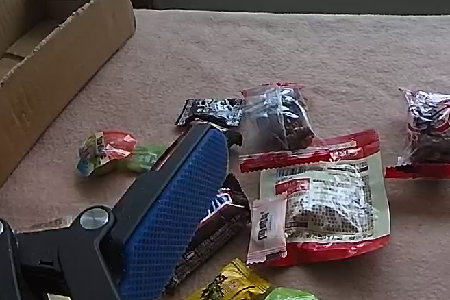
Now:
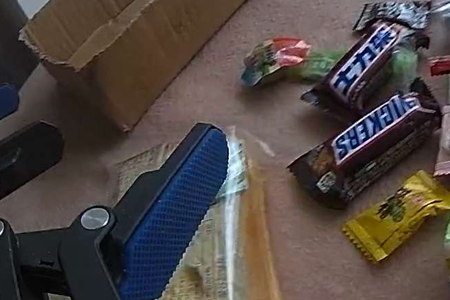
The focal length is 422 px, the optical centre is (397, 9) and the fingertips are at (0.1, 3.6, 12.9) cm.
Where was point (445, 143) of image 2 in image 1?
[254, 235]
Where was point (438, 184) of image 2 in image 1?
[251, 271]
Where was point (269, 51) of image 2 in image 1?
[100, 144]
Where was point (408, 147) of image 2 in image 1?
[222, 238]
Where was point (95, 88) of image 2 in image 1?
out of view
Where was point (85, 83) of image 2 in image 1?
out of view
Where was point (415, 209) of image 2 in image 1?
[232, 294]
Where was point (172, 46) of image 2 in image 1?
[15, 131]
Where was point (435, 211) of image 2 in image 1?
[250, 296]
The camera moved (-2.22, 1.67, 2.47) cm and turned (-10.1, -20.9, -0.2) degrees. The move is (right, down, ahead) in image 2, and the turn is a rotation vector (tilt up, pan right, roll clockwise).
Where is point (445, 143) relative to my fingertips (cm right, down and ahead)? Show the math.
Same point in image 1: (254, 235)
Lens distortion: too large to triangulate
Estimated depth ≈ 19.1 cm
Right of the camera ≈ 2.3 cm
Down from the camera ≈ 6.3 cm
From the fingertips = (right, down, depth) − fingertips = (2.3, 6.3, 19.1) − (0.1, 3.6, 12.9) = (2.2, 2.7, 6.2) cm
Between the fingers? no
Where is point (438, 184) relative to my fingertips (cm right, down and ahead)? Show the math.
Same point in image 1: (251, 271)
Lens distortion: too large to triangulate
Estimated depth ≈ 18.1 cm
Right of the camera ≈ 1.9 cm
Down from the camera ≈ 8.1 cm
From the fingertips = (right, down, depth) − fingertips = (1.9, 8.1, 18.1) − (0.1, 3.6, 12.9) = (1.8, 4.5, 5.2) cm
Between the fingers? no
